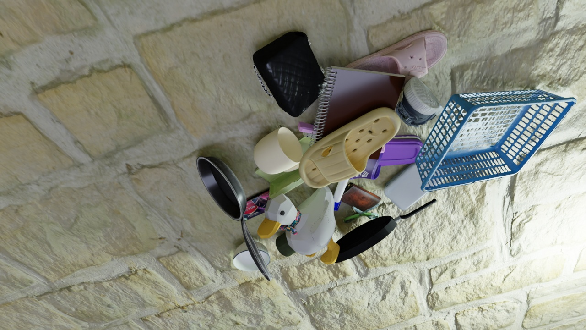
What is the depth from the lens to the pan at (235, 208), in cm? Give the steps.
Edge pixels: (196, 160), (271, 277)
Actual size across the line of sight ≈ 34.9 cm
Size in pixels = √((271 - 196)² + (277 - 160)²) = 139 px
Focal length ≈ 420 px
Distance from the camera = focal length · actual size / size in pixels = 420 · 34.9 / 139 = 105.5 cm
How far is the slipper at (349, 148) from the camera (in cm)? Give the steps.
Edge pixels: (302, 179), (400, 120)
Actual size across the line of sight ≈ 25.4 cm
Size in pixels = √((400 - 302)² + (179 - 120)²) = 114 px
Distance from the camera = focal length · actual size / size in pixels = 420 · 25.4 / 114 = 93.6 cm
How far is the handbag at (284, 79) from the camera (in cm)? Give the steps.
Edge pixels: (273, 40), (306, 109)
Actual size across the line of sight ≈ 16.3 cm
Size in pixels = √((306 - 273)² + (109 - 40)²) = 76 px
Distance from the camera = focal length · actual size / size in pixels = 420 · 16.3 / 76 = 90.1 cm
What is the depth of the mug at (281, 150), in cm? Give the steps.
Edge pixels: (253, 152), (303, 152)
Actual size across the line of sight ≈ 12.3 cm
Size in pixels = 303 - 253 = 50 px
Distance from the camera = focal length · actual size / size in pixels = 420 · 12.3 / 50 = 103.3 cm
